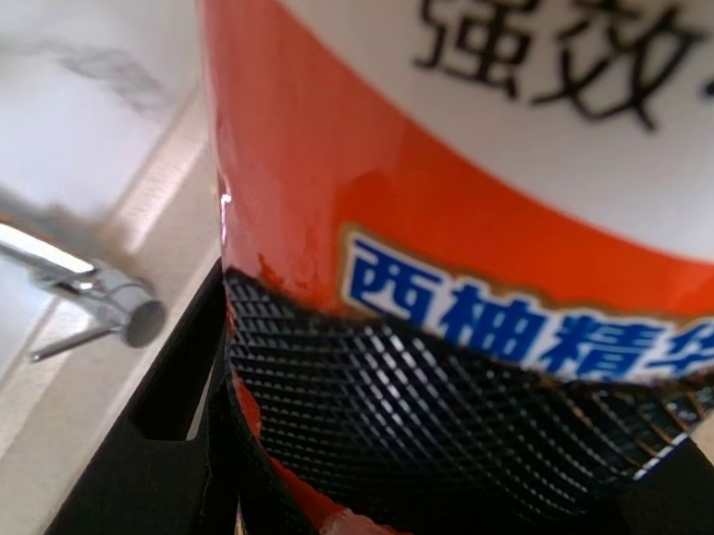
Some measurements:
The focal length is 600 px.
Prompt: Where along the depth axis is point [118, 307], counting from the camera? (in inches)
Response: 19.0 inches

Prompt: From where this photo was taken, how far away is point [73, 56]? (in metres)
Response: 0.493 metres

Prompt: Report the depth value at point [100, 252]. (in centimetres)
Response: 57.2 centimetres

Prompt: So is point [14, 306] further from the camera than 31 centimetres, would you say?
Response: yes

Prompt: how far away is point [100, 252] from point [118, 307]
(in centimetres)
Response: 11.4 centimetres

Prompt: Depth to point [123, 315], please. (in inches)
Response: 18.9 inches

